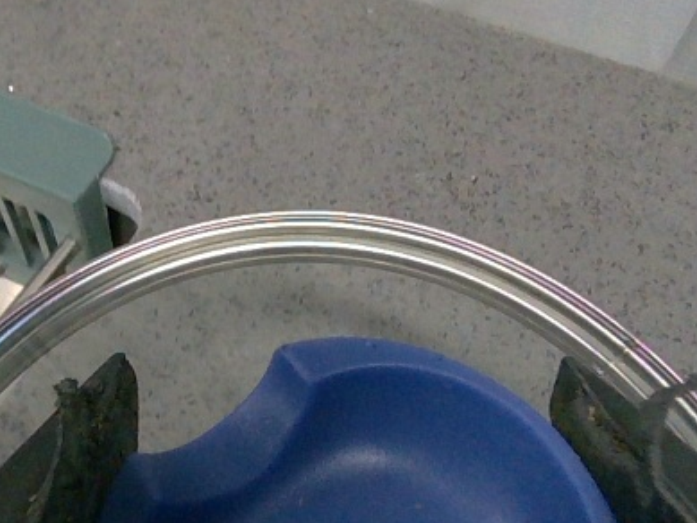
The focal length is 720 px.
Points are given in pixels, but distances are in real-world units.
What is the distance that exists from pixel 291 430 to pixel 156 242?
67 millimetres

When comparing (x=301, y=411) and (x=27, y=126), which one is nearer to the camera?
(x=301, y=411)

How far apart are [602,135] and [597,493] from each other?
257 mm

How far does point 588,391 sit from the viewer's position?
9.7cm

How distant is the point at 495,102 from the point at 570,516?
259 mm

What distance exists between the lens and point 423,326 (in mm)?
239

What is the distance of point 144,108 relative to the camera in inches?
11.34

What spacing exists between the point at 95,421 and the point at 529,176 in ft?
0.781

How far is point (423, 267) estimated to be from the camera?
14.3 centimetres

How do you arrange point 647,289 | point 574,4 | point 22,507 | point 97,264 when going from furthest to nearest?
point 574,4, point 647,289, point 97,264, point 22,507

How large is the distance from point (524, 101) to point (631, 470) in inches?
10.12

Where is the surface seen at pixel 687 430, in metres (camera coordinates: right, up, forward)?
(0.058, -0.029, 0.129)

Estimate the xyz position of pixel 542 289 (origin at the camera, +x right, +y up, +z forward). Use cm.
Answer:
(3.7, -0.5, 14.2)

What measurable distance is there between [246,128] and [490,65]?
12.1cm

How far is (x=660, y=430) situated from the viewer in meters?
0.090

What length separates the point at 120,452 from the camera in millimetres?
88

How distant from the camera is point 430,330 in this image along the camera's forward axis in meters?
0.239

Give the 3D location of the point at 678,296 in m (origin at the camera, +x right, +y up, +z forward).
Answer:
(0.115, -0.012, 0.263)

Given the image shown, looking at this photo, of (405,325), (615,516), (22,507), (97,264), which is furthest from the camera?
(405,325)

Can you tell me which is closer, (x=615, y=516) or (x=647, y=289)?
(x=615, y=516)

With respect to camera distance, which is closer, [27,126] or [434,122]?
[27,126]

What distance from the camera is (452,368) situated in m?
0.088

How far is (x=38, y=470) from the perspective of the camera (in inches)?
2.90
